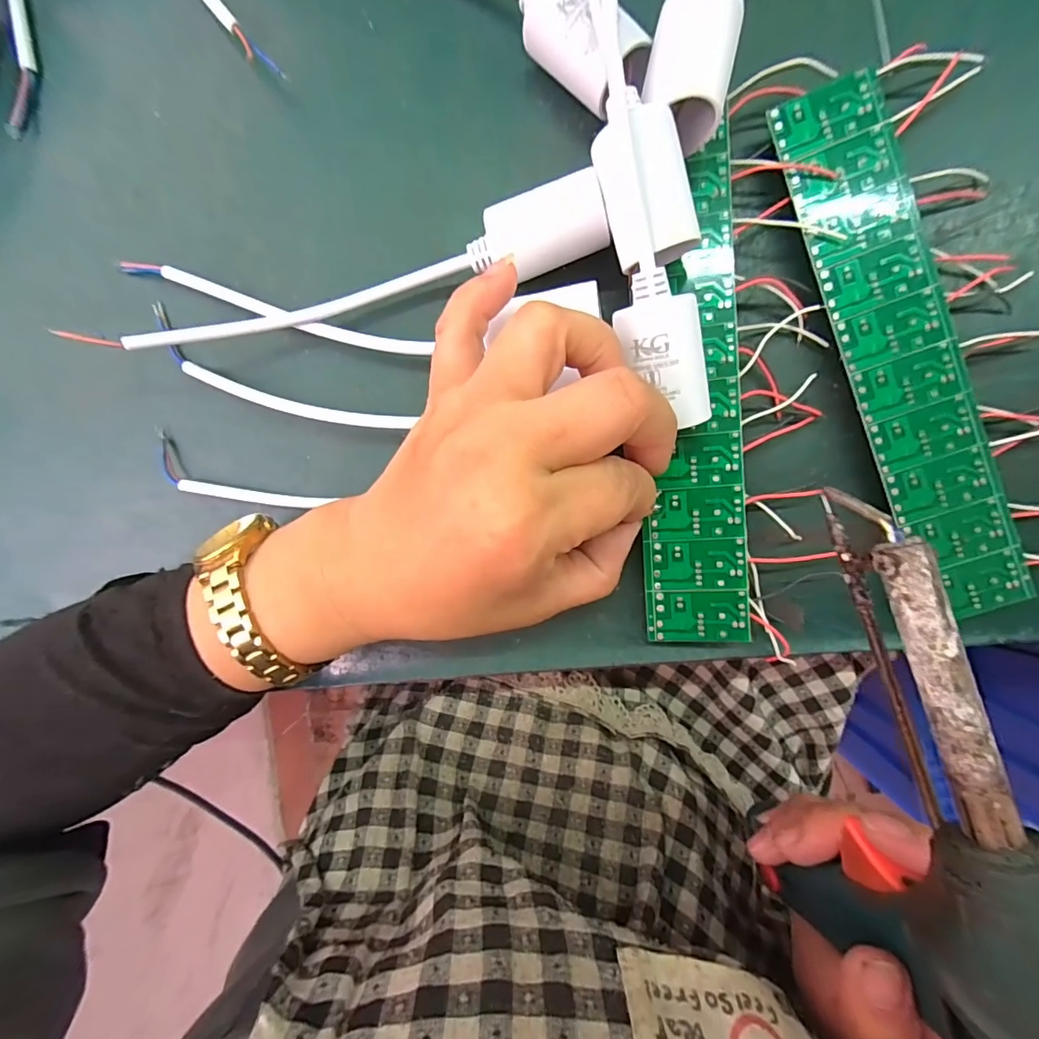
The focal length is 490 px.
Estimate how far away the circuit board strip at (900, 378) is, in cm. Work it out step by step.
Edge pixels: (817, 87), (983, 613)
Actual size ≈ 21.0 cm
Apparent size = √((983 − 817)² + (613 − 87)²) = 552 px
Distance from the camera = focal length × actual size ÷ apparent size = 490 × 21.0 ÷ 552 = 18.6 cm
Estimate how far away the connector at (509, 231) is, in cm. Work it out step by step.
Edge pixels: (59, 336), (595, 172)
Actual size ≈ 21.7 cm
Apparent size = √((595 − 59)² + (336 − 172)²) = 561 px
Distance from the camera = focal length × actual size ÷ apparent size = 490 × 21.7 ÷ 561 = 19.0 cm
